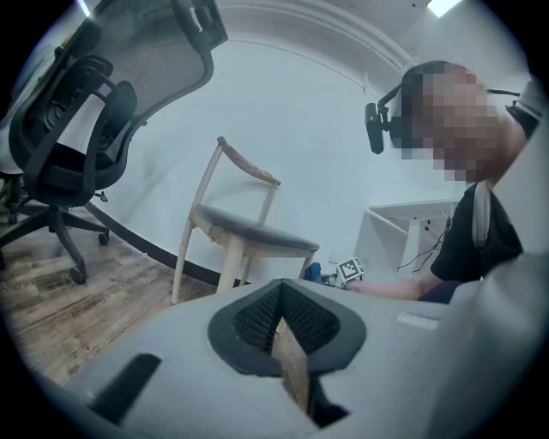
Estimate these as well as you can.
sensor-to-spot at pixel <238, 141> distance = 27.0 inches
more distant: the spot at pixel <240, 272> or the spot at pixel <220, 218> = the spot at pixel <240, 272>
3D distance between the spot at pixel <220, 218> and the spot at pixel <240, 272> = 20.6 inches
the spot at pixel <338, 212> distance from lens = 30.7 inches
